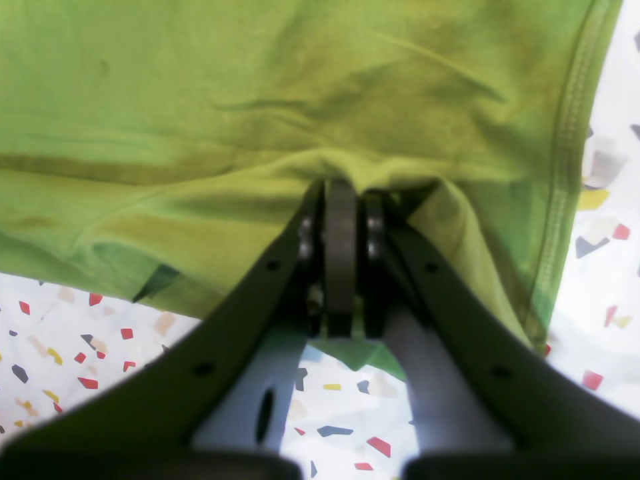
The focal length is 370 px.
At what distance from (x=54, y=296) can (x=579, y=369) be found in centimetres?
27.3

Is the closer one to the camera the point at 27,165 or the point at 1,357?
the point at 27,165

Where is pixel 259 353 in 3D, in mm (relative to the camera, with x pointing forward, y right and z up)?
(65, -10, -20)

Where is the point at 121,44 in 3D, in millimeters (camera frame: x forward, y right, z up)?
(149, -77, 76)

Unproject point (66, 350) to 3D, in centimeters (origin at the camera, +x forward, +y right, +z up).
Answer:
(23.5, -15.4, -6.7)

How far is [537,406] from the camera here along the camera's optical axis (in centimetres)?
5.0

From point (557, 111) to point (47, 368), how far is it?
31.2 cm

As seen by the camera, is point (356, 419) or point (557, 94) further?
point (356, 419)

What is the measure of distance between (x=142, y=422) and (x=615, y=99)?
0.507 feet

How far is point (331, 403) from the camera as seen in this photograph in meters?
0.187

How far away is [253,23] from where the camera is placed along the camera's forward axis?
0.141 m

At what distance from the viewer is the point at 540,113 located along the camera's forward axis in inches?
4.64

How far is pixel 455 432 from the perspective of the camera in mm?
62

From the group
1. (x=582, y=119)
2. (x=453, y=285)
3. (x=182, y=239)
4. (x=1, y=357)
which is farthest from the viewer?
(x=1, y=357)

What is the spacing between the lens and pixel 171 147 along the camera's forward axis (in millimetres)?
153

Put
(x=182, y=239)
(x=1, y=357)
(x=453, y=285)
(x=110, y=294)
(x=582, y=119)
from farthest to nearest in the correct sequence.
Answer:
1. (x=1, y=357)
2. (x=110, y=294)
3. (x=182, y=239)
4. (x=582, y=119)
5. (x=453, y=285)

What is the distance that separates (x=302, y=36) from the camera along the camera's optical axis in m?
0.133

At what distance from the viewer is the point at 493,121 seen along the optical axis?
11.4 centimetres

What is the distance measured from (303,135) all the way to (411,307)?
0.084 meters

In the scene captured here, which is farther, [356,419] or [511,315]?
[356,419]

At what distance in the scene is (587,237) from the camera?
127mm

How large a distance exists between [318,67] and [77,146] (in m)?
0.112

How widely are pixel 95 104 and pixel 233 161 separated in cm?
6.4
